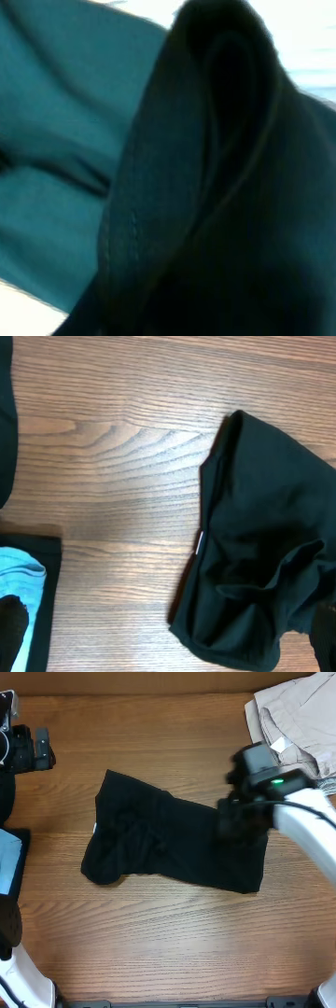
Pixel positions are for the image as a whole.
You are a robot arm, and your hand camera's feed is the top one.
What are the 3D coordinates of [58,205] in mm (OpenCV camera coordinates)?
(-65, 23, 173)

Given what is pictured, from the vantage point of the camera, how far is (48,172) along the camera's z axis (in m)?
0.173

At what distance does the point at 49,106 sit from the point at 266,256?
0.438ft

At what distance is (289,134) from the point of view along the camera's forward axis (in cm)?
13.9

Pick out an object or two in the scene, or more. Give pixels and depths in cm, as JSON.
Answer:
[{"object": "dark fabric", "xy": [16, 168], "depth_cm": 17.6}]

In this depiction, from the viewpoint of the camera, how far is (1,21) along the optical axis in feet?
0.511

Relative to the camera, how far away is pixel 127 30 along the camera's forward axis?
155 mm

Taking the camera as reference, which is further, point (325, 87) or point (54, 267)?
point (54, 267)

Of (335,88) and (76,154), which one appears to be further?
(76,154)

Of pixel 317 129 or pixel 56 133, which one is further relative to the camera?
pixel 56 133

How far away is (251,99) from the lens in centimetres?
14.0

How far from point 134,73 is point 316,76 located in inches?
3.39

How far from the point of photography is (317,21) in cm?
14.5

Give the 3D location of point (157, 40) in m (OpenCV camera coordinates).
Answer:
(-0.006, -0.065, 0.154)

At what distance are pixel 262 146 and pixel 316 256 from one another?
5.5cm

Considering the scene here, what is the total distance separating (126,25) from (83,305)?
0.139 m

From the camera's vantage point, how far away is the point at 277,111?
0.459ft

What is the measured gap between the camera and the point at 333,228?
0.148 metres
